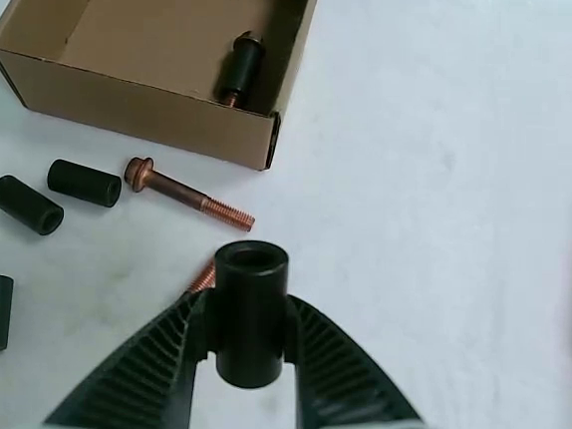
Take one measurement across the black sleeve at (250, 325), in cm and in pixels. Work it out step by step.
Actual size: about 4.4 cm
Opposite edges: (248, 388), (253, 241)
Size in pixels = sqrt((253 - 248)^2 + (388 - 241)^2) = 147 px
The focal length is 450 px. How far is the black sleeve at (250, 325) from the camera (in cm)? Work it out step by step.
Distance from the camera = focal length * actual size / size in pixels = 450 * 4.4 / 147 = 13.5 cm
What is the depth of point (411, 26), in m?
0.316
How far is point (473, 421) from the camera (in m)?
0.224
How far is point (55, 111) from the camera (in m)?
0.263
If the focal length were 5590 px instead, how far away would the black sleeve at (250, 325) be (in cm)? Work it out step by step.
Distance from the camera = focal length * actual size / size in pixels = 5590 * 4.4 / 147 = 167.3 cm
